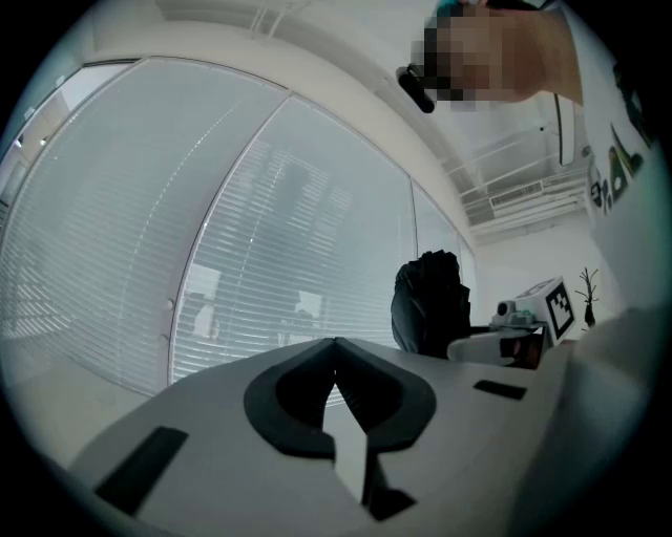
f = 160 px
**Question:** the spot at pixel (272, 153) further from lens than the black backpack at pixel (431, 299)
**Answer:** yep

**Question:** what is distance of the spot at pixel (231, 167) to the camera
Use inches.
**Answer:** about 17.2 inches

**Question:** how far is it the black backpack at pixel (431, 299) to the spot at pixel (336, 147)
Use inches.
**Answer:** about 35.9 inches

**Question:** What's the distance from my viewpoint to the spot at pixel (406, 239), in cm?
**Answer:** about 93.9 centimeters

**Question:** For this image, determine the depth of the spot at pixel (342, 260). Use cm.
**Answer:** about 64.1 centimeters

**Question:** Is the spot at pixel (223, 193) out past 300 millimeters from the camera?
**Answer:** yep

